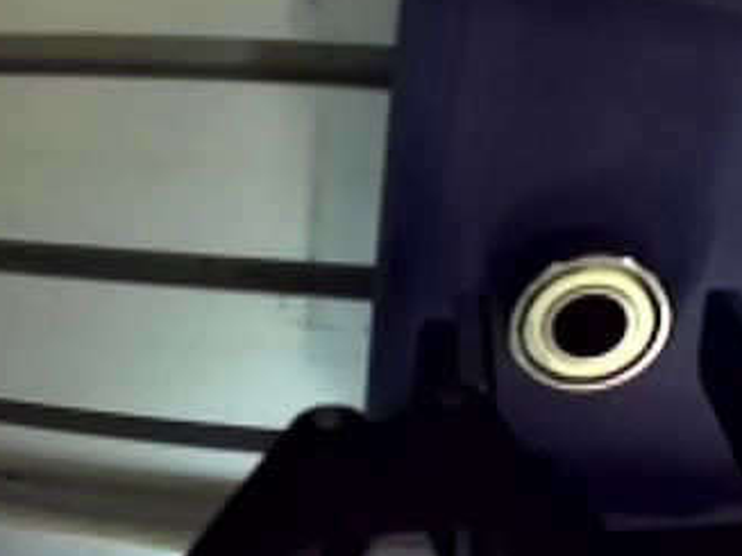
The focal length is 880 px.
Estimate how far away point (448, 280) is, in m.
0.184
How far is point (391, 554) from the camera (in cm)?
21.8
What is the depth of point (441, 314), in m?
0.186
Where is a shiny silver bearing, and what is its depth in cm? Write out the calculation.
Position in the image: (593, 316)
Endpoints: (509, 322), (670, 322)
Size in the image = 670 - 509 = 161 px
True size ≈ 3.4 cm
Distance = focal length · true size / size in the image = 880 · 3.4 / 161 = 18.6 cm
